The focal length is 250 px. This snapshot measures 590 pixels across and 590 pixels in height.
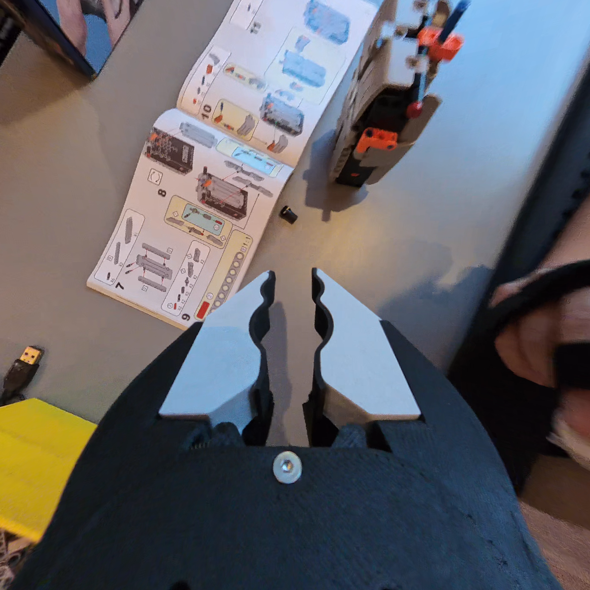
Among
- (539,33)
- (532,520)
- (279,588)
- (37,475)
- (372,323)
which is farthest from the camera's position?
(532,520)

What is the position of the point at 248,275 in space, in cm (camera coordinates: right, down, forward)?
(-4.4, -1.9, 23.4)

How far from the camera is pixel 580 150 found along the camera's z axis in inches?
9.04

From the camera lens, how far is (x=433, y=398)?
0.220ft

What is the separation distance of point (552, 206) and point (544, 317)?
164mm

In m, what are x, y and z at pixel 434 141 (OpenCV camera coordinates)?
(0.139, -0.153, 0.246)

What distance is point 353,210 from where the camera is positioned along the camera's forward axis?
240 millimetres

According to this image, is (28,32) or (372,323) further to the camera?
(28,32)

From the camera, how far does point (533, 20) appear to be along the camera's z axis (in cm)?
25.4

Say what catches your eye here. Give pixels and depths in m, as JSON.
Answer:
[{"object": "grey table", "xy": [447, 204], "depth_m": 0.245}, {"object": "yellow box", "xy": [35, 453], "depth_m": 0.165}, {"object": "open instruction booklet", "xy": [198, 204], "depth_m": 0.222}, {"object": "brick-built assembly", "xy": [379, 105], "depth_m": 0.144}, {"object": "USB plug", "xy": [30, 355], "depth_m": 0.216}]

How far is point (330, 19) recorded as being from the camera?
0.242 meters

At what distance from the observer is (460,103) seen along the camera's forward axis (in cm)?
24.8

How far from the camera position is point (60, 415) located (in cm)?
21.0

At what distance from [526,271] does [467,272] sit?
0.155 ft

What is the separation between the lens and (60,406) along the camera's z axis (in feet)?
0.728

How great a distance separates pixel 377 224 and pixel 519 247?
5.22 inches

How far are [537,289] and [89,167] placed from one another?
0.359 m

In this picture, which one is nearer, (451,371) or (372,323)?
(372,323)
